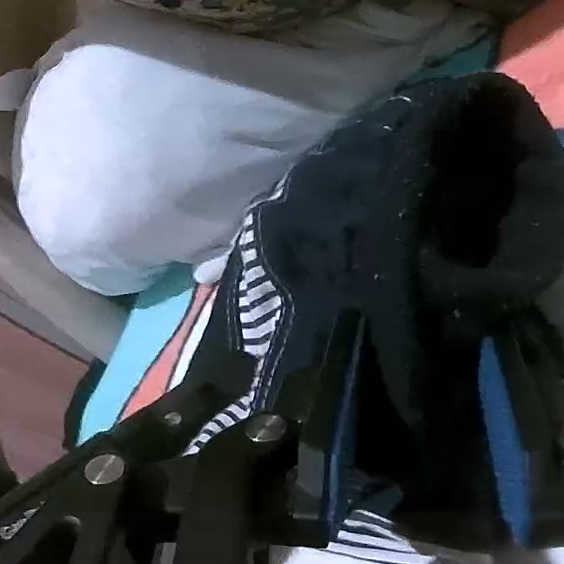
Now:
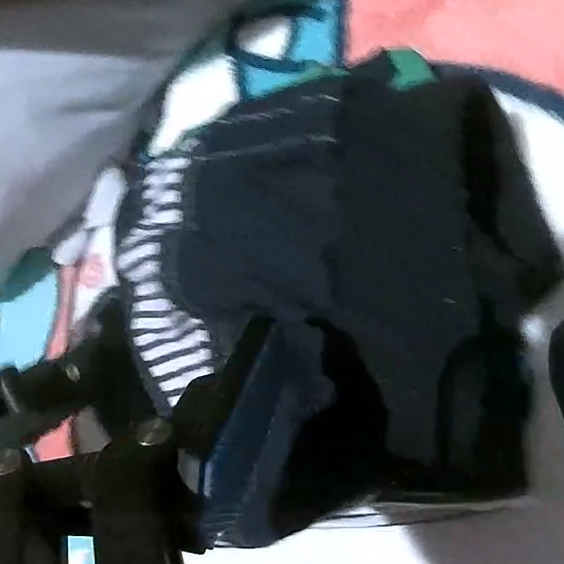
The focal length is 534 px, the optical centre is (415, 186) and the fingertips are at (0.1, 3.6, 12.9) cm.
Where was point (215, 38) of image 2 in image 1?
[378, 101]
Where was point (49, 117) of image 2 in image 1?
[216, 139]
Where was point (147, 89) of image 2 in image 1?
[311, 137]
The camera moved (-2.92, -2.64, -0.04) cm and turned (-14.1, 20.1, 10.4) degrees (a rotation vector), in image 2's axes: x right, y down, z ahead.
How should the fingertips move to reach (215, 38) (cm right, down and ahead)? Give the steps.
Same point in image 1: (378, 101)
Lens distortion: too large to triangulate
Depth ≈ 25.1 cm
Right of the camera ≈ -10.2 cm
Down from the camera ≈ -7.5 cm
From the fingertips = (right, down, depth) - fingertips = (-10.2, -7.5, 25.1) - (0.1, 3.6, 12.9) = (-10.3, -11.1, 12.2) cm
Between the fingers? no
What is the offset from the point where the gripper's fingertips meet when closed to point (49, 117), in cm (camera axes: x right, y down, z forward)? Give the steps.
Same point in image 1: (216, 139)
Lens distortion: too large to triangulate
Depth ≈ 22.4 cm
Right of the camera ≈ -18.7 cm
Down from the camera ≈ -3.5 cm
From the fingertips = (right, down, depth) - fingertips = (-18.7, -3.5, 22.4) - (0.1, 3.6, 12.9) = (-18.8, -7.1, 9.5) cm
Between the fingers? no
